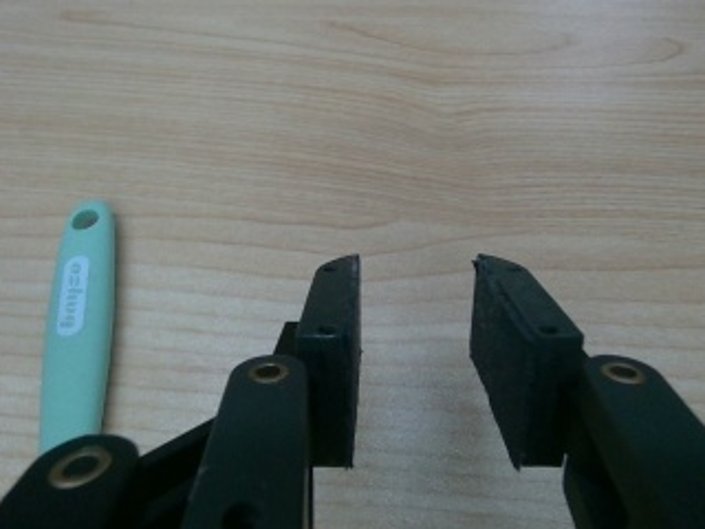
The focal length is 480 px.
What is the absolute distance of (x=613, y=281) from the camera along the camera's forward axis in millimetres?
135

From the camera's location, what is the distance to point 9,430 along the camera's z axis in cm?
12.8

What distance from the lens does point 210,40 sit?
0.197 metres

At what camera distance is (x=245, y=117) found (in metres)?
0.175

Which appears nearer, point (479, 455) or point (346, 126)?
point (479, 455)

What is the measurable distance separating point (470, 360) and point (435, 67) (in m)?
0.114

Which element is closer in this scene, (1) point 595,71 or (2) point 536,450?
(2) point 536,450

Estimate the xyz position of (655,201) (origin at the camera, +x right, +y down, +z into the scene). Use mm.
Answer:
(97, -20, 147)

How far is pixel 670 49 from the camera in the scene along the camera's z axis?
7.05 inches

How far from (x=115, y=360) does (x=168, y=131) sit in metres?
0.084

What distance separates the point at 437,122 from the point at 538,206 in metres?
0.047

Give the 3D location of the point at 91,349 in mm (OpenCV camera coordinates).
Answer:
(-68, 22, 129)

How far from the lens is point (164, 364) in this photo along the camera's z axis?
133 mm

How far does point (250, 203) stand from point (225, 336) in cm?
4.5

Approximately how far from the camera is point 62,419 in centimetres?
12.1

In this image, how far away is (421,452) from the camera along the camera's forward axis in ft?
0.385

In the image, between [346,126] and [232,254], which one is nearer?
[232,254]

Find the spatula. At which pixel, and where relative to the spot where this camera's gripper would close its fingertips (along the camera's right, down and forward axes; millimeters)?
[78,320], offset (-88, 9, 20)
